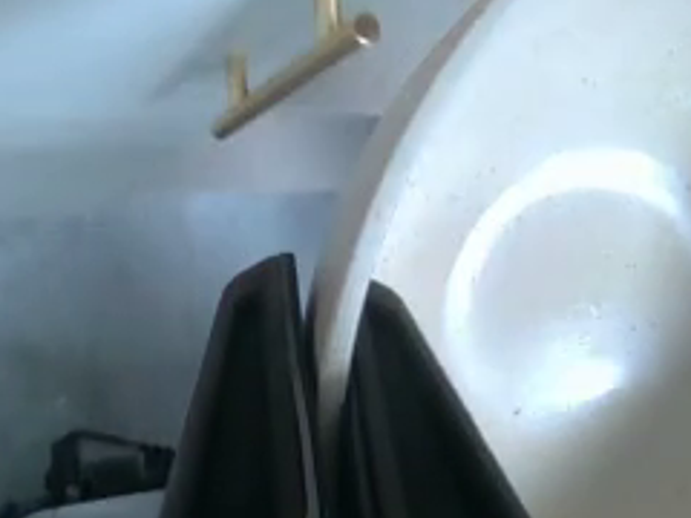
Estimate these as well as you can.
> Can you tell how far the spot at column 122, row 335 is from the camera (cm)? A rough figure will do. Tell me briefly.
Along the camera's viewing axis, the spot at column 122, row 335 is 96 centimeters out.
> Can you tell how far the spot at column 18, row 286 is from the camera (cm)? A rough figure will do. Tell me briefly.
Along the camera's viewing axis, the spot at column 18, row 286 is 91 centimeters out.
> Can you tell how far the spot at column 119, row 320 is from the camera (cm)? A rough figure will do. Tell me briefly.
Along the camera's viewing axis, the spot at column 119, row 320 is 96 centimeters out.
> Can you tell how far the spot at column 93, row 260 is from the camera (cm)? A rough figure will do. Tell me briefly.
Along the camera's viewing axis, the spot at column 93, row 260 is 95 centimeters out.
